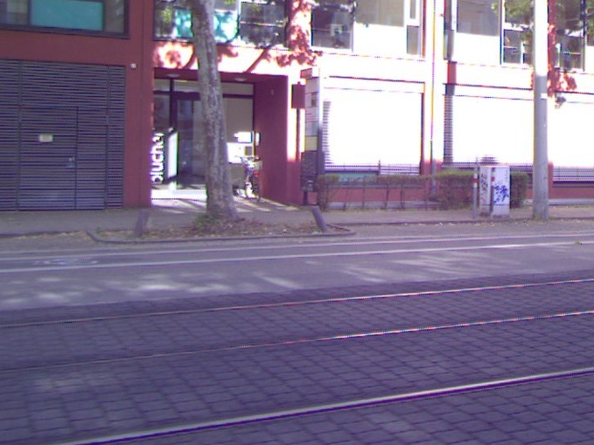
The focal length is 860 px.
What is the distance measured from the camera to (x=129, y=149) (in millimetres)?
19862

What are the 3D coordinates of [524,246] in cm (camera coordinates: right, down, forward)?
(339, 35, 1254)

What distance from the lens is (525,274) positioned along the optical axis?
28.8 ft

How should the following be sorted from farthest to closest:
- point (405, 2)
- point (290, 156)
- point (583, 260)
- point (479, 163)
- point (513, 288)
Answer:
point (405, 2) → point (290, 156) → point (479, 163) → point (583, 260) → point (513, 288)

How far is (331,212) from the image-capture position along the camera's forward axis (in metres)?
17.6

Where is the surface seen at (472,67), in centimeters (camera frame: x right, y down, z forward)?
(479, -403, 2286)

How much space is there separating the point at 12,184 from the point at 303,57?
23.2ft

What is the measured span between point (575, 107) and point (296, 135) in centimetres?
883

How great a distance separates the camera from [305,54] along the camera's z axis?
2115 cm

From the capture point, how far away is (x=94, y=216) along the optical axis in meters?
16.2

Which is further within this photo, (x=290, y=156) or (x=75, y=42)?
(x=290, y=156)

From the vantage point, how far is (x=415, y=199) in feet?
69.1

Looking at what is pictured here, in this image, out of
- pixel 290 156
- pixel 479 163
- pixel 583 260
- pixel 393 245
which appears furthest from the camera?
pixel 290 156

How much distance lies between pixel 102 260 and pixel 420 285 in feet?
15.2

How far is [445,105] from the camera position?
22.8 m

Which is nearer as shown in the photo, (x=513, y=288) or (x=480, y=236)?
(x=513, y=288)

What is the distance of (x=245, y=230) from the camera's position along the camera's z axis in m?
14.9

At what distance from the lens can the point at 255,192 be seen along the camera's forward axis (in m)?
21.8

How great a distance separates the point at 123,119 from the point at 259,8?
1440cm

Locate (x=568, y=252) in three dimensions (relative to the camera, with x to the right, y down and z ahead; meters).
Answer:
(3.70, 0.41, 11.47)

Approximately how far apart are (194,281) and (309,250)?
10.3 ft

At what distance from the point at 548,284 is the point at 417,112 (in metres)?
14.6

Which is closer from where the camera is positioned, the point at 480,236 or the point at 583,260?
the point at 583,260
